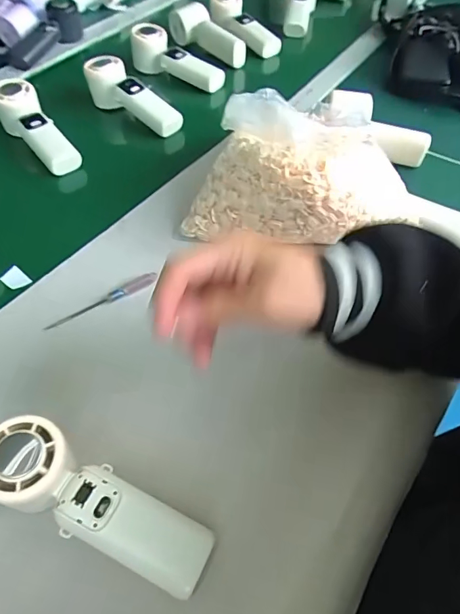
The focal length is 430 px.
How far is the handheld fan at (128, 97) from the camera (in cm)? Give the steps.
Edge pixels: (86, 61), (169, 136)
Real size ~ 16.2 cm
Apparent size = sqrt((169 - 86)**2 + (136 - 61)**2) = 112 px
Distance = focal length * real size / apparent size = 430 * 16.2 / 112 = 62.2 cm
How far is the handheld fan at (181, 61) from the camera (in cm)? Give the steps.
Edge pixels: (130, 44), (224, 72)
Real size ~ 16.0 cm
Apparent size = sqrt((224 - 130)**2 + (72 - 44)**2) = 98 px
Distance = focal length * real size / apparent size = 430 * 16.0 / 98 = 70.2 cm
